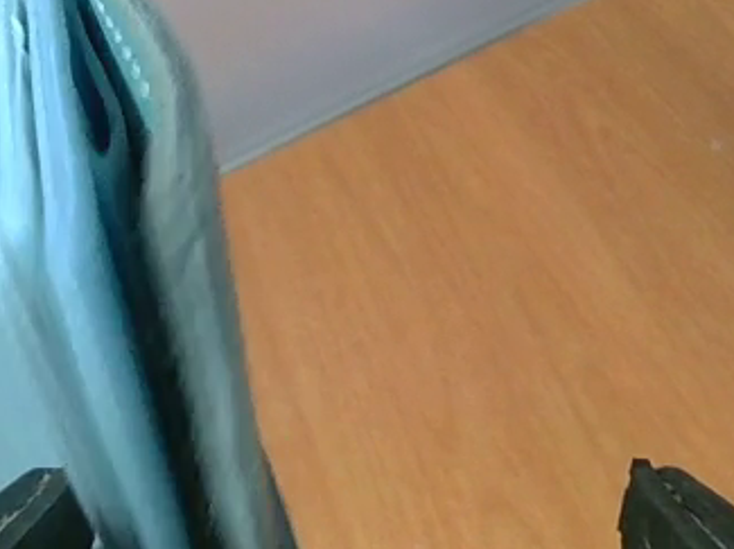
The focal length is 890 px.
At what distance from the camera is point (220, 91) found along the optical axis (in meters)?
0.774

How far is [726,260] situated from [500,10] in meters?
0.352

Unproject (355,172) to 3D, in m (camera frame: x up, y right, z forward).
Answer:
(0.082, -0.009, 0.711)

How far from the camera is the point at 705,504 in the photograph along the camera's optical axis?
3.17 inches

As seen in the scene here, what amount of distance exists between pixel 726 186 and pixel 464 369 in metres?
0.214

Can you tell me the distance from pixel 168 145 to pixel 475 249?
559 mm

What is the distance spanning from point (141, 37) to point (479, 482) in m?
0.484

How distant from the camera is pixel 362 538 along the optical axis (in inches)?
21.07

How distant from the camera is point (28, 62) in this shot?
0.077 meters

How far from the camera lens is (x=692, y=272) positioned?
565 millimetres

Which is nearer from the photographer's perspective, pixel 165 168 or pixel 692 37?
pixel 165 168

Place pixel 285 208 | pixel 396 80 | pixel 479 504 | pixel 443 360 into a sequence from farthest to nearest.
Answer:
pixel 396 80 → pixel 285 208 → pixel 443 360 → pixel 479 504

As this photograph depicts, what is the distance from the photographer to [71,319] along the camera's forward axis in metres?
0.074

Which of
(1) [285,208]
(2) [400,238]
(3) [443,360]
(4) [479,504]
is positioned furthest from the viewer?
(1) [285,208]

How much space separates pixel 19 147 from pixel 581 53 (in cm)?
68.5

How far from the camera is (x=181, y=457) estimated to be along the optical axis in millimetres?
90

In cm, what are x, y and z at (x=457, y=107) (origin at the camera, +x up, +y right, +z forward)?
(13.6, 7.3, 71.4)

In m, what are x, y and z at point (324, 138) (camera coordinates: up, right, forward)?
(0.115, -0.036, 0.743)

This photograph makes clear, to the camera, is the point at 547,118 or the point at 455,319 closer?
the point at 455,319

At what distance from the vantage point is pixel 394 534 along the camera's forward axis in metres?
0.531

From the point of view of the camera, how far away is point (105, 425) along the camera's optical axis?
80 mm

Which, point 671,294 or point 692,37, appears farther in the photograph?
point 692,37

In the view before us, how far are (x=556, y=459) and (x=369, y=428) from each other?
0.120 metres
